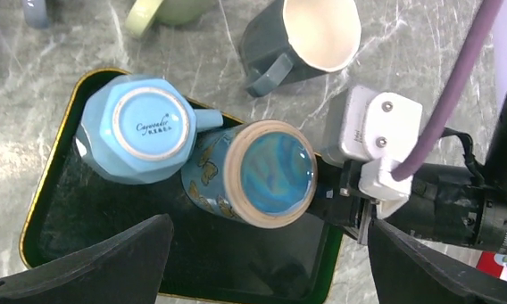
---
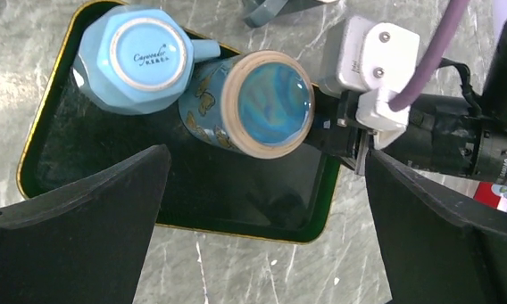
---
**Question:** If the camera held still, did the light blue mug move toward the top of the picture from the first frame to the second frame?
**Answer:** yes

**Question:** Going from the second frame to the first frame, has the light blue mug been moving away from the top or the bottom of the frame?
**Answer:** the top

